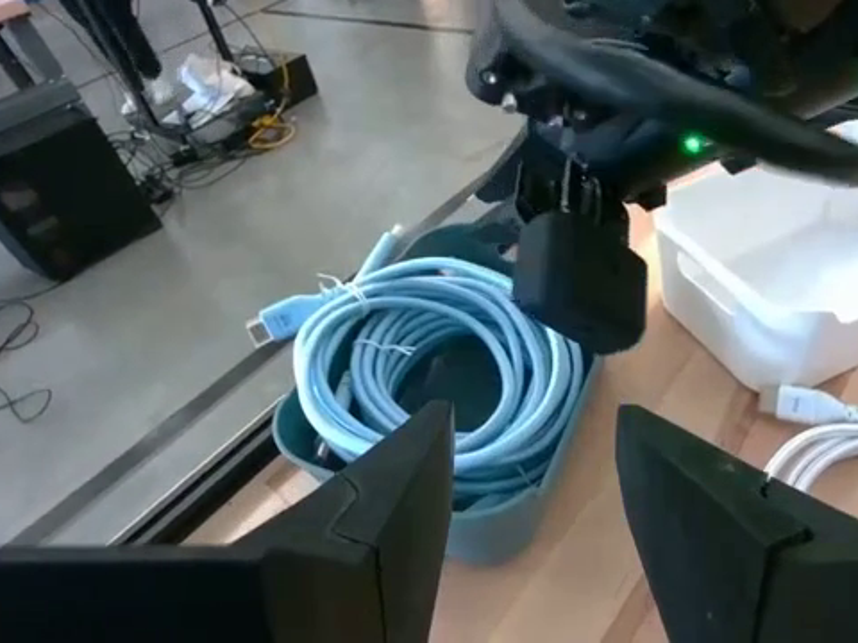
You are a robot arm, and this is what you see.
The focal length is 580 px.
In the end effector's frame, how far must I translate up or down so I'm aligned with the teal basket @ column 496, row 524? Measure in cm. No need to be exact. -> 11cm down.
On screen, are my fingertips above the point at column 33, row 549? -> Yes.
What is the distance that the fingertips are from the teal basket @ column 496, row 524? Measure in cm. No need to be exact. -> Approx. 16cm.
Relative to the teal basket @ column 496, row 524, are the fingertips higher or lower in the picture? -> Higher.
